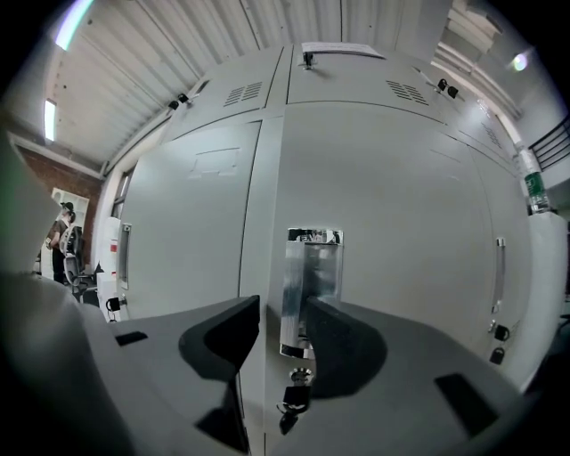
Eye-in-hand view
measured depth of pixel (280, 329): 10.0 centimeters.
the locker handle at (301, 276) depth estimate: 10.0 centimeters.
estimated depth of pixel (303, 132): 12.8 centimeters.
pixel (177, 207) observed depth: 14.3 centimeters.
pixel (274, 199) z distance from camera: 12.1 centimeters.
